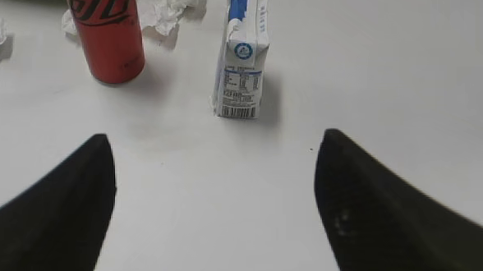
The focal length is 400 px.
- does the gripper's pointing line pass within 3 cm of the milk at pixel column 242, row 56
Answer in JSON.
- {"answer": false}
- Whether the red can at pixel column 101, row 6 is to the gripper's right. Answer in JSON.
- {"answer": false}
